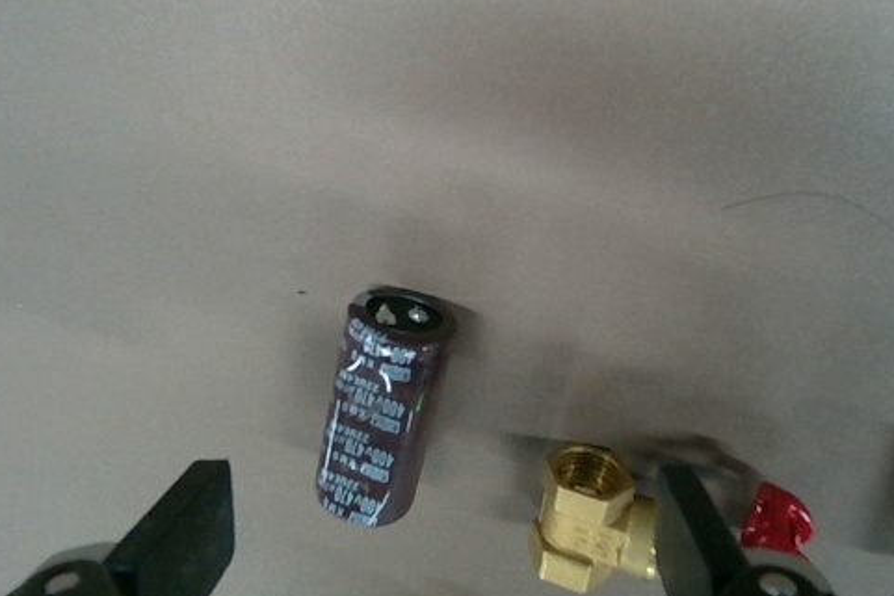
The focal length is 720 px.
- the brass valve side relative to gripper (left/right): Right.
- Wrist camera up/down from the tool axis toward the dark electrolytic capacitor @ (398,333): Up.
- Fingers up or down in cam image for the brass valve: Down.
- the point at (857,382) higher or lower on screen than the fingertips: Higher.
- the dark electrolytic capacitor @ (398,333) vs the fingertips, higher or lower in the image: Higher.
